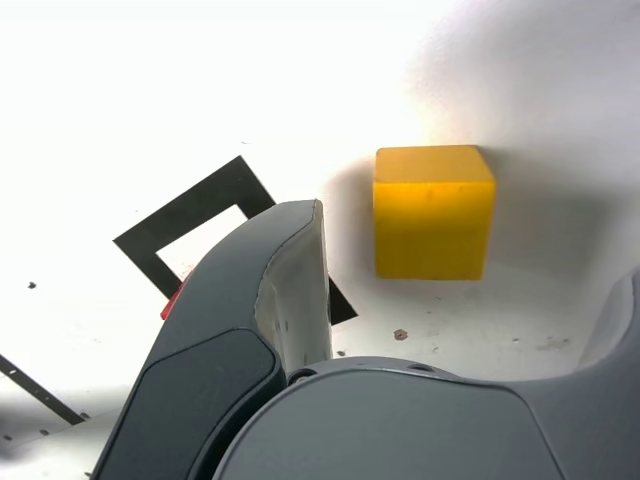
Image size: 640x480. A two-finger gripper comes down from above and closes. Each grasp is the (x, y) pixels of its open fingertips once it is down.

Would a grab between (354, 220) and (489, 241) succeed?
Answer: Yes

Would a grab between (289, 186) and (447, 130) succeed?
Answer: No

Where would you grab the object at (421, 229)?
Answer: [[351, 200], [504, 197]]

